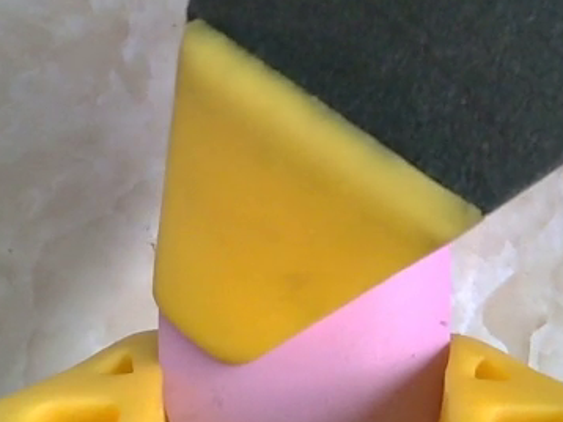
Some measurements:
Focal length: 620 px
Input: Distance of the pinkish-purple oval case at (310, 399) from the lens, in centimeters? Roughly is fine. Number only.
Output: 8
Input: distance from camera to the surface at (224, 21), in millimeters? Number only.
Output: 61
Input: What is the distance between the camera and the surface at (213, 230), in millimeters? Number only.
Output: 71
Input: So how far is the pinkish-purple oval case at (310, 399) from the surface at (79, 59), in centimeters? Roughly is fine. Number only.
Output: 24
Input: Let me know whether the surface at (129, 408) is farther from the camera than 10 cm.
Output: no
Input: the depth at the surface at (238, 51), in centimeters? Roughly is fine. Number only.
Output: 6
